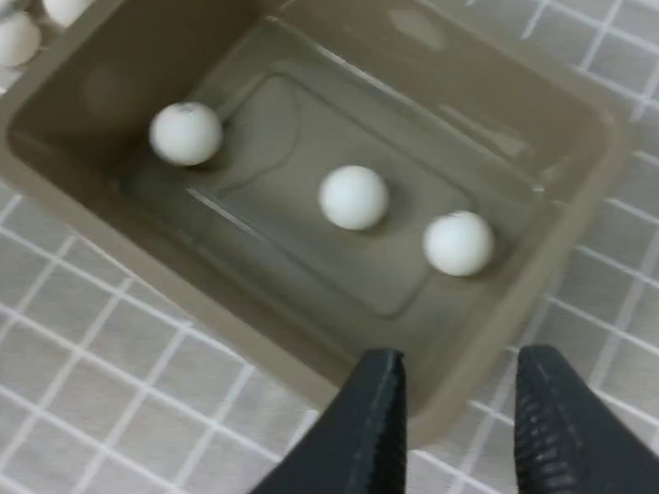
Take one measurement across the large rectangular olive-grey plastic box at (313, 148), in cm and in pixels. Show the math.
Physical size ≈ 30.4 cm
Endpoints: (96, 2), (538, 300)
Size in pixels = sqrt((538 - 96)^2 + (300 - 2)^2) = 533 px
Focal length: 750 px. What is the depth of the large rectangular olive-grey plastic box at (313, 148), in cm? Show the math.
Distance = focal length * physical size / size in pixels = 750 * 30.4 / 533 = 42.8 cm
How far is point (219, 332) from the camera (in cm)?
37.9
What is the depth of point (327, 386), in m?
0.367
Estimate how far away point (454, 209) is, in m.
0.499
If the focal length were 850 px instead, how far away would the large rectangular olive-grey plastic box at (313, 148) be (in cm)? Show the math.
Distance = focal length * physical size / size in pixels = 850 * 30.4 / 533 = 48.5 cm
